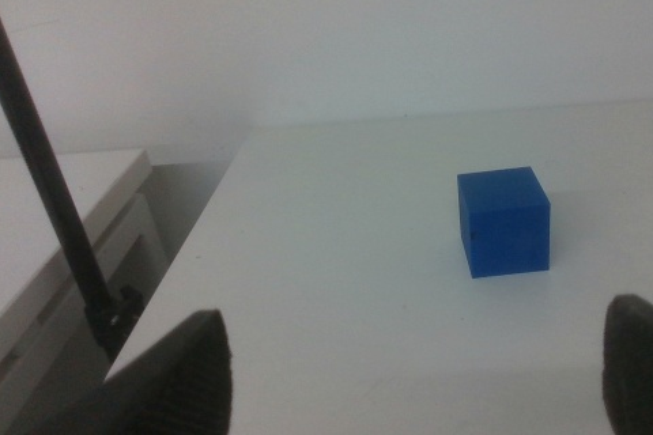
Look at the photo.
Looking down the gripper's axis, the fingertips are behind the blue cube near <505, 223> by 24 centimetres.
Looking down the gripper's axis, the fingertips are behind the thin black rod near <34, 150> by 32 centimetres.
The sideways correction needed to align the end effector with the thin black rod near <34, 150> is 26 centimetres to the left.
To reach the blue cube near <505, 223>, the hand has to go right.
